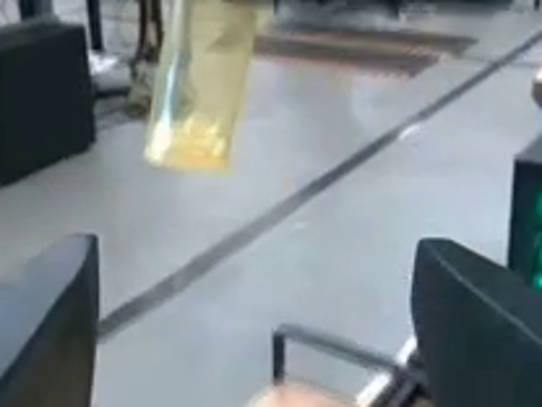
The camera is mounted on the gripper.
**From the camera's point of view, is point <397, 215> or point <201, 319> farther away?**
Point <397, 215>, by depth.

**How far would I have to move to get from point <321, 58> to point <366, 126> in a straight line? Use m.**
It comes to 1.24m.

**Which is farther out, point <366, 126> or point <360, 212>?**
point <366, 126>

